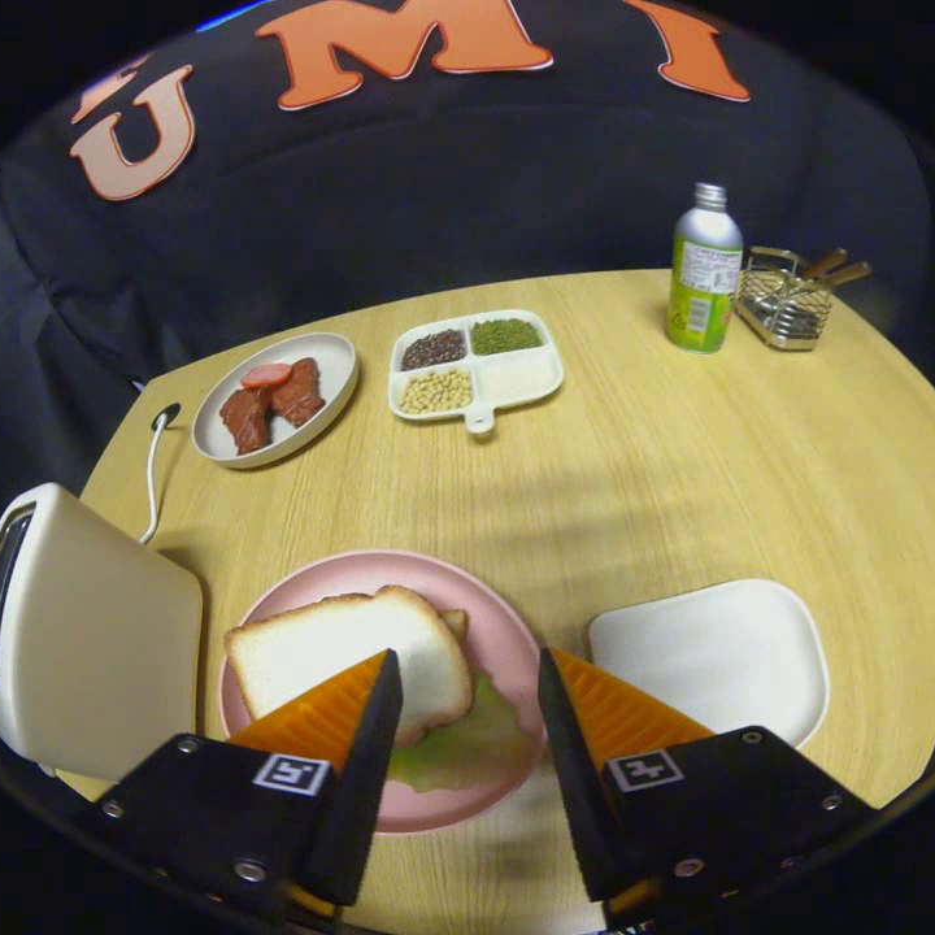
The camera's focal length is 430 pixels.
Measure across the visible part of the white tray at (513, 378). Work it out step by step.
Physical size: about 17.0 cm
Edges: (387, 391), (559, 357)
Apparent size = sqrt((559 - 387)^2 + (391 - 357)^2) = 175 px
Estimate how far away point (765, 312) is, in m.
0.355
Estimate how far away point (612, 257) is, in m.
0.556
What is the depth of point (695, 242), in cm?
27.8
